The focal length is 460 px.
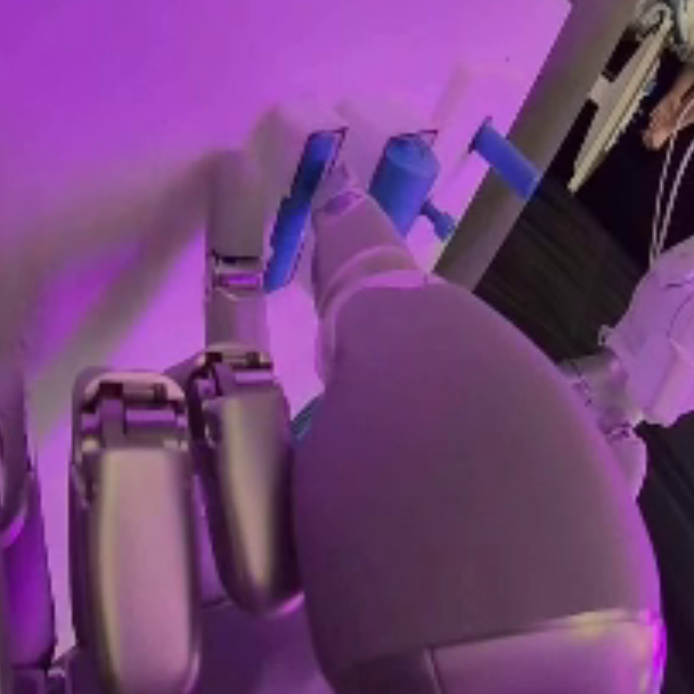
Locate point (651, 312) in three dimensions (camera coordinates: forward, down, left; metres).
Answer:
(0.346, -0.021, -0.260)

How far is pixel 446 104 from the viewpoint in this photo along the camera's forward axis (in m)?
0.21

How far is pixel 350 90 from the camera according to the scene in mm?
146

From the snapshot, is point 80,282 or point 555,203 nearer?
point 80,282

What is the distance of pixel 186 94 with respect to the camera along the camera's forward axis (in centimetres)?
9.6

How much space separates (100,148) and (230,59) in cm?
3.6

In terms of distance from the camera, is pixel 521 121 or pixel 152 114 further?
pixel 521 121

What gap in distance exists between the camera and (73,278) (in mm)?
100

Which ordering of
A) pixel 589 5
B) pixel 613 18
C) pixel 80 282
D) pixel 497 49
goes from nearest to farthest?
1. pixel 80 282
2. pixel 497 49
3. pixel 589 5
4. pixel 613 18

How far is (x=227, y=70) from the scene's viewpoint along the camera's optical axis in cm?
10.1

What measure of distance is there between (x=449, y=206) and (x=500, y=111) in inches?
2.49

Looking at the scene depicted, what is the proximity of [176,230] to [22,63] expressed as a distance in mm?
62

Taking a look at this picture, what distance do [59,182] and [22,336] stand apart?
3.6cm

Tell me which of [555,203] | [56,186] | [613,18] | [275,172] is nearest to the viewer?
[56,186]

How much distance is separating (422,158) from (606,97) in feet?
5.15

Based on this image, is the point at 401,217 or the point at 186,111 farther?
the point at 401,217

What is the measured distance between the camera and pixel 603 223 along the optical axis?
2.13 metres

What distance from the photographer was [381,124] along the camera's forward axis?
14.5 centimetres

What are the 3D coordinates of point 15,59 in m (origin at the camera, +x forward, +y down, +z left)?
(0.060, -0.040, 0.057)

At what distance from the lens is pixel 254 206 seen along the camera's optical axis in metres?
0.12

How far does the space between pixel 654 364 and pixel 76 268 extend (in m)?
0.39

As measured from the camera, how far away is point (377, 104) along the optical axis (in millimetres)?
156

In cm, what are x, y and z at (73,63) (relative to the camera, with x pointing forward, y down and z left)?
(6.9, -4.3, 5.1)
